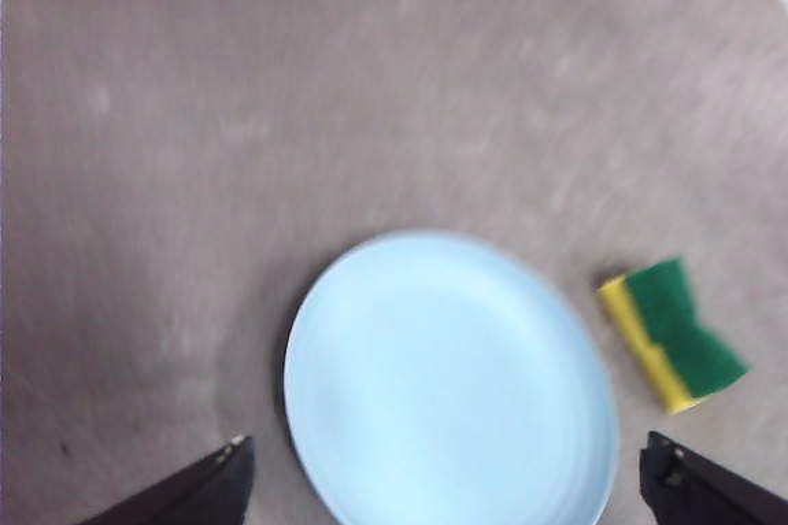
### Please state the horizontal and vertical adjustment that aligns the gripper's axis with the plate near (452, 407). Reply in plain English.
It's 0.1 cm right and 9.7 cm down.

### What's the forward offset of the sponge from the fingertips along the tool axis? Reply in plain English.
Estimated 29.2 cm.

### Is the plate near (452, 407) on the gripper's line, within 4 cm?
no

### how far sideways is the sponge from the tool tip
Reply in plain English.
Should be 16.6 cm right.

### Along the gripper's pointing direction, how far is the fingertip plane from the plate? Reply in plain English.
21.5 cm along the approach axis.

